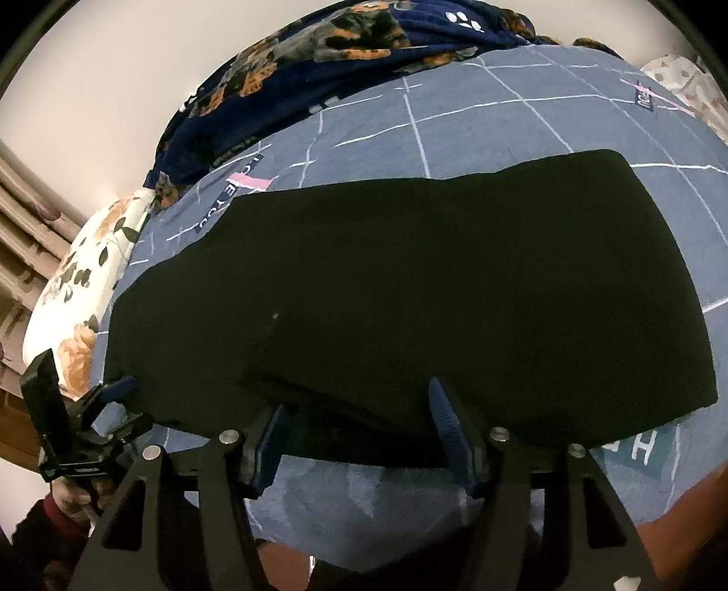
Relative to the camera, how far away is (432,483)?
0.104 metres

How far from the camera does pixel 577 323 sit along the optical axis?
10.0cm

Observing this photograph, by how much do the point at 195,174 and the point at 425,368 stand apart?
518mm

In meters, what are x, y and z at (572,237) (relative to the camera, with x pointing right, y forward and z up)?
(0.110, 0.113, 0.037)

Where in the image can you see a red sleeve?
(62, 520)

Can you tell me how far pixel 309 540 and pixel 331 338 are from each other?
0.114 m

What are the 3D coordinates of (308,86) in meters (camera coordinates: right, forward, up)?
(-0.076, 0.297, 0.313)

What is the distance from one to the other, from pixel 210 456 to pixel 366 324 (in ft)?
0.315

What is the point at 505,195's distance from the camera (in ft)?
0.453

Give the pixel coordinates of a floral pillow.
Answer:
(83, 282)

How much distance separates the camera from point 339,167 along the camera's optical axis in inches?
9.35

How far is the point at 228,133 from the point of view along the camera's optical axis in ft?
1.147

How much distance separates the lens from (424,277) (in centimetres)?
14.1

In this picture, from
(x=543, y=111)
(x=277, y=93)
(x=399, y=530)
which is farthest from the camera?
(x=277, y=93)

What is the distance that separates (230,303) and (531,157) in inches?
9.85

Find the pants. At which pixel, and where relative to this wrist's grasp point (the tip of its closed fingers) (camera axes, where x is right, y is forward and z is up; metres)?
[408,282], offset (0.023, 0.013, 0.050)

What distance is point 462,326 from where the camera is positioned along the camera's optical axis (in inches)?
4.85

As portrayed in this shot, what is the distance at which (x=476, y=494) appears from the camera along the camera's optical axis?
59 mm

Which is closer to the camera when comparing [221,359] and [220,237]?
[221,359]

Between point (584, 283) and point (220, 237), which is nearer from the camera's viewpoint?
point (584, 283)
